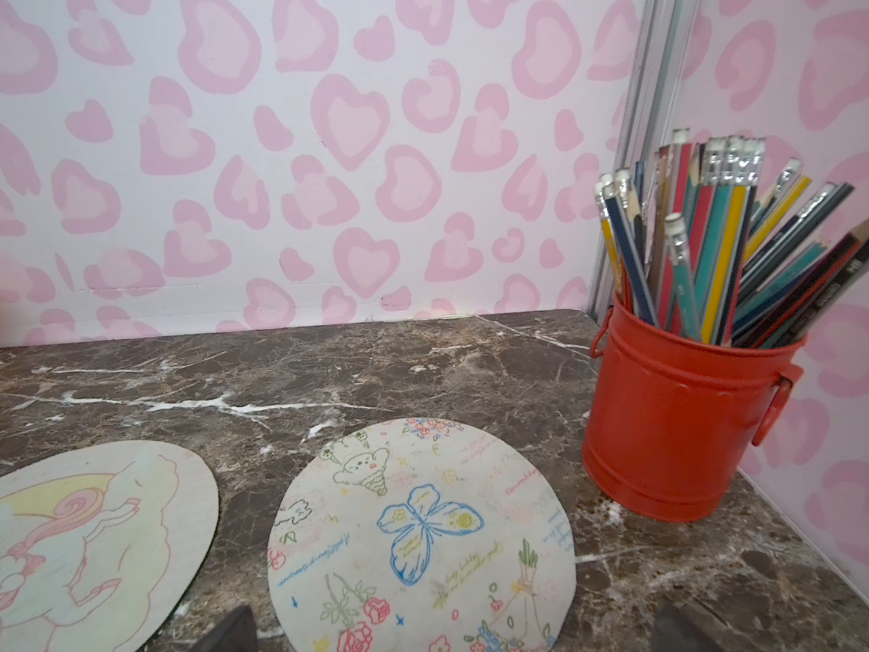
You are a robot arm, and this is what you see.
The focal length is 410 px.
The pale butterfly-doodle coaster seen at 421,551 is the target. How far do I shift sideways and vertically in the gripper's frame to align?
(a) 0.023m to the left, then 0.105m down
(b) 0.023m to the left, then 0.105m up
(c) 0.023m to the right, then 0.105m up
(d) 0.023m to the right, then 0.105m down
(a) 0.023m to the left, then 0.105m down

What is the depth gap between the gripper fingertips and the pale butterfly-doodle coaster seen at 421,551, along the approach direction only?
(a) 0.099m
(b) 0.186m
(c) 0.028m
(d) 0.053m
(a) 0.099m

